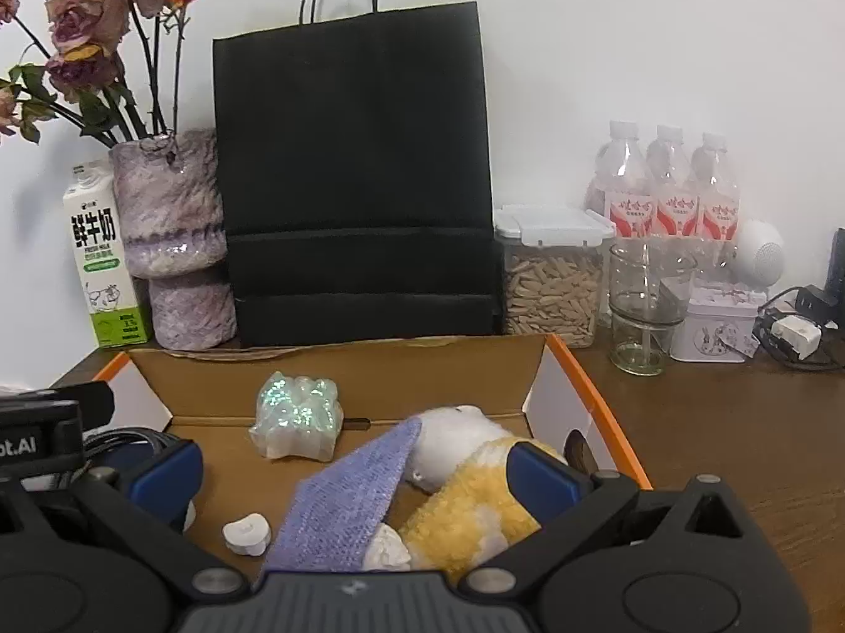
<question>Would pulling the plush toy at pixel (475,509) toward the iridescent packet at pixel (299,415) mean dragging it to the right in the image?</question>
<answer>no</answer>
<question>To correct an aim that landed on the plush toy at pixel (475,509) when the iridescent packet at pixel (299,415) was the target, which way in the image should it move, left or right?</question>
<answer>left</answer>
